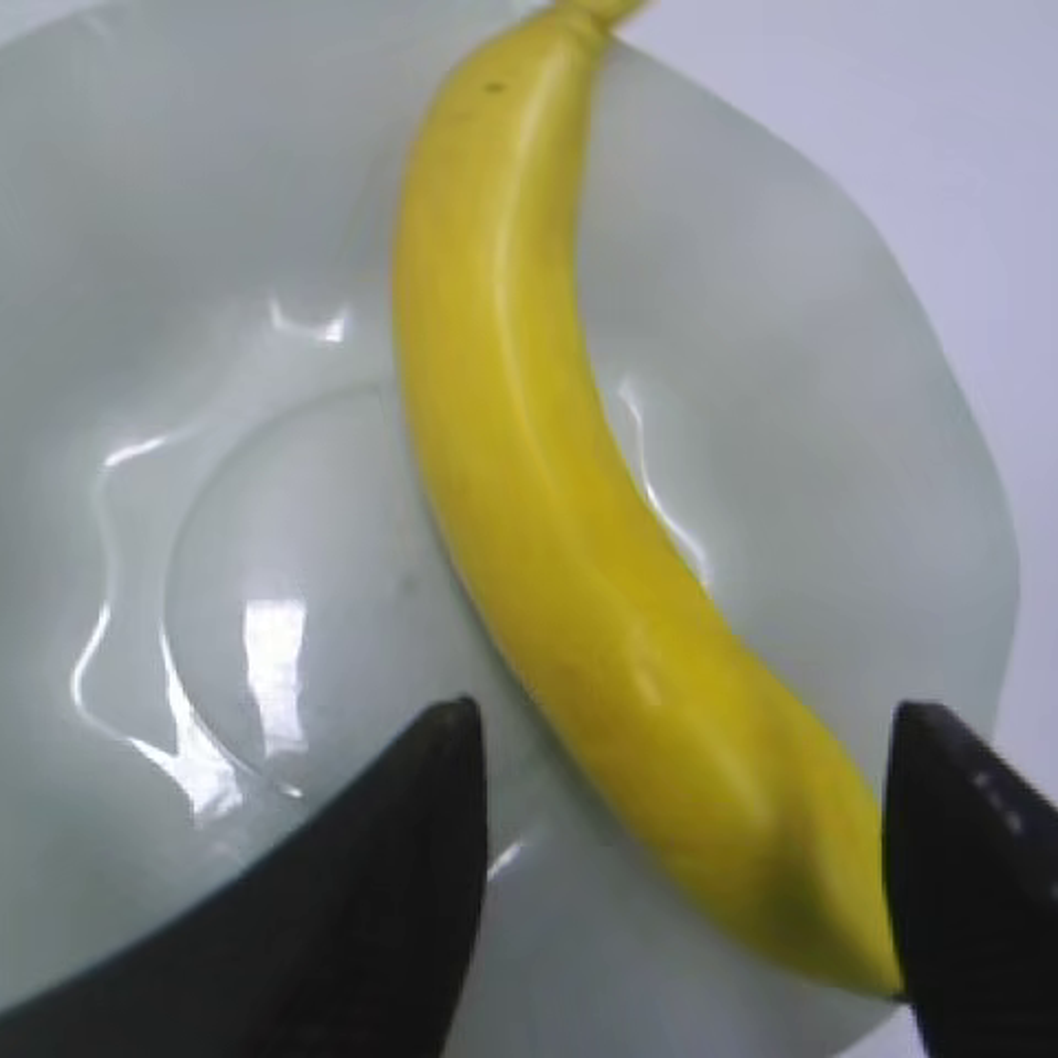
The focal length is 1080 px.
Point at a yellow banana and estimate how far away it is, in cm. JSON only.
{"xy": [554, 510], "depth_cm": 19.2}
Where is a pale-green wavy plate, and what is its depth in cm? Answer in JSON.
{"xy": [177, 329], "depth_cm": 21.5}
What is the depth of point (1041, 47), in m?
0.316
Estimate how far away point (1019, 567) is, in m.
0.262
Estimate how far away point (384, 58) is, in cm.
20.2
